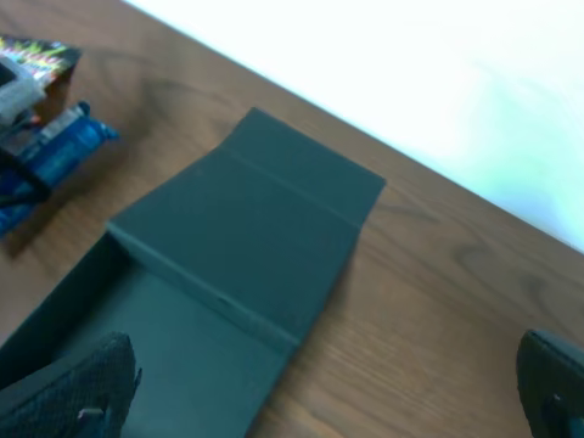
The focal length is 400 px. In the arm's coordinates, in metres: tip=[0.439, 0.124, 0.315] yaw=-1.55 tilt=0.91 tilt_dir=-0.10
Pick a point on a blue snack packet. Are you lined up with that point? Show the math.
Blue snack packet: pixel (62, 145)
Where the gripper would land if lowered vertically: (271, 405)
Error right in the picture ~ -0.236 m
Error up in the picture ~ 0.243 m
Picture right, in the arm's axes = (cos(yaw), sin(yaw)) = (cos(-1.55), sin(-1.55)) = (0.021, -1.000)
Picture up, in the arm's axes = (-sin(yaw), cos(yaw)) = (1.000, 0.021)
Move = error right * picture right + error up * picture up = -0.236 * (0.021, -1.000) + 0.243 * (1.000, 0.021) = (0.238, 0.241) m
Goal = tip + move = (0.439, 0.124) + (0.238, 0.241) = (0.677, 0.365) m
Length of the move = sqrt(0.238**2 + 0.241**2) = 0.339 m
Lined up (within 0.02 m)? 0.339 >= 0.02, so no
